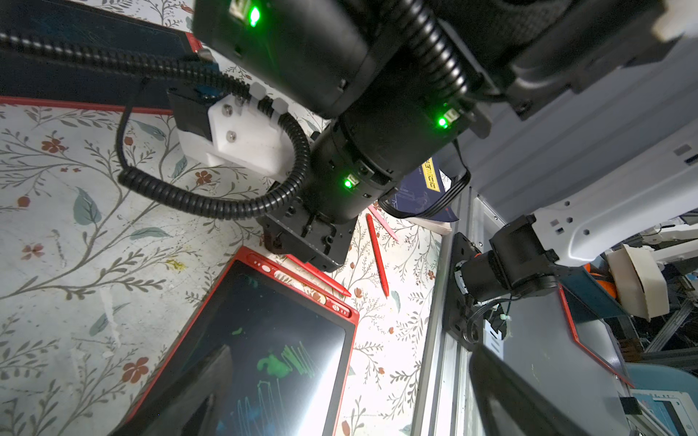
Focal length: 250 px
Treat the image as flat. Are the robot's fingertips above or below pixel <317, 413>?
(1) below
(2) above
(2) above
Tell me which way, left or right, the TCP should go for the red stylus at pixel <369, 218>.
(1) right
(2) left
(1) right
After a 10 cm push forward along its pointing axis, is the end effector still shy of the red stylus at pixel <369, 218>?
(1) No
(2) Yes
(2) Yes
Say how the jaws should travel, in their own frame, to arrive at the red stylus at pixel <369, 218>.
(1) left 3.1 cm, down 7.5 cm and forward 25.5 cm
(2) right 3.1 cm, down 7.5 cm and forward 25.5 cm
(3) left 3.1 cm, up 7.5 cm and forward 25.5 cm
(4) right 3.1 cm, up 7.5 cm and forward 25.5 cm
(2) right 3.1 cm, down 7.5 cm and forward 25.5 cm
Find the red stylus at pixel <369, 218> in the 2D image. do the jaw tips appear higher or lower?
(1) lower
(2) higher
(1) lower
